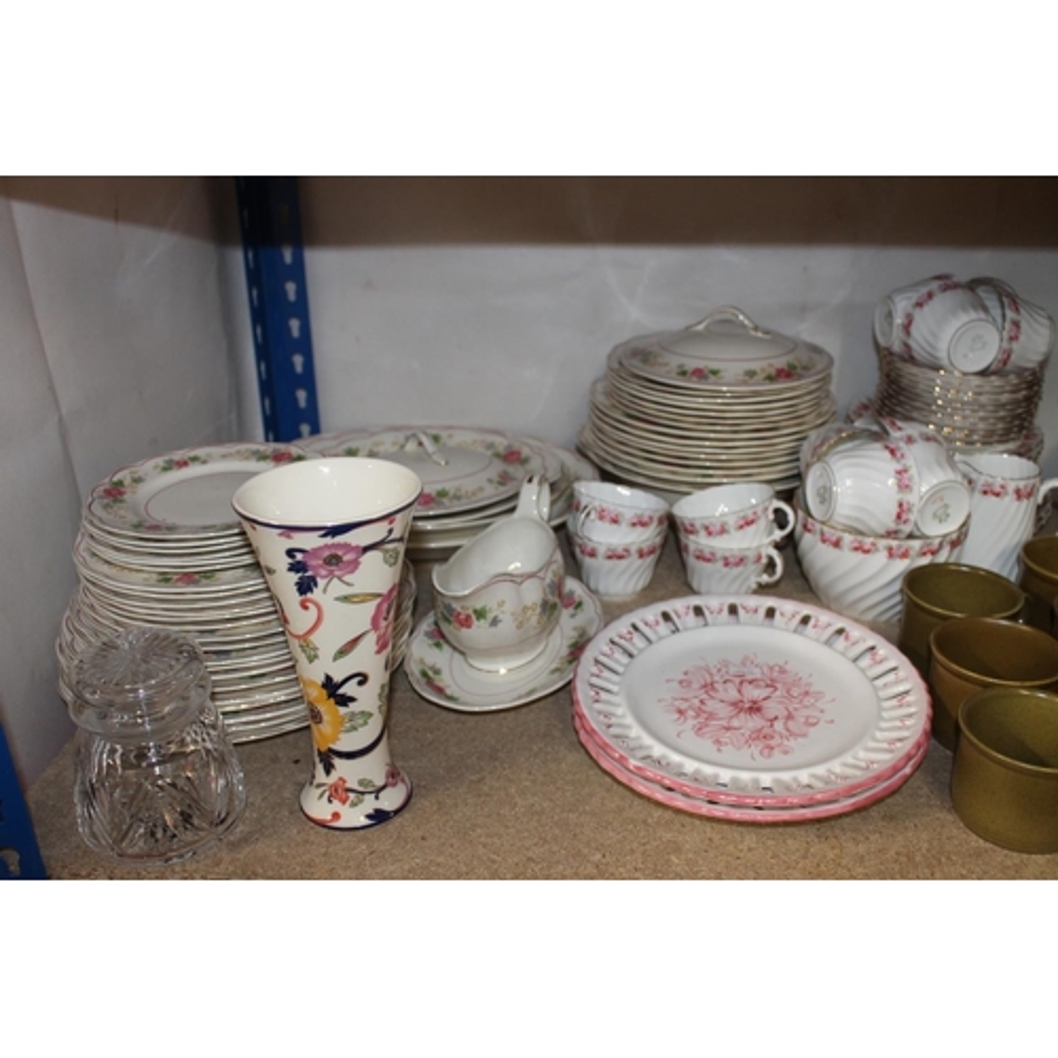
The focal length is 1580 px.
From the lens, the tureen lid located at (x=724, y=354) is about 143 centimetres away.
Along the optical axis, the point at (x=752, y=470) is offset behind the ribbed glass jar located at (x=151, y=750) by 30 centimetres.
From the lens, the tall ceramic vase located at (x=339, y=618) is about 103 centimetres away.
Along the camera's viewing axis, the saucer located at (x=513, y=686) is 123 centimetres out.
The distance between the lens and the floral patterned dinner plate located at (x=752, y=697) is 121 centimetres.
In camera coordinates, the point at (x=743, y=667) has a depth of 124 centimetres.
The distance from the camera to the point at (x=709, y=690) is 121 centimetres.
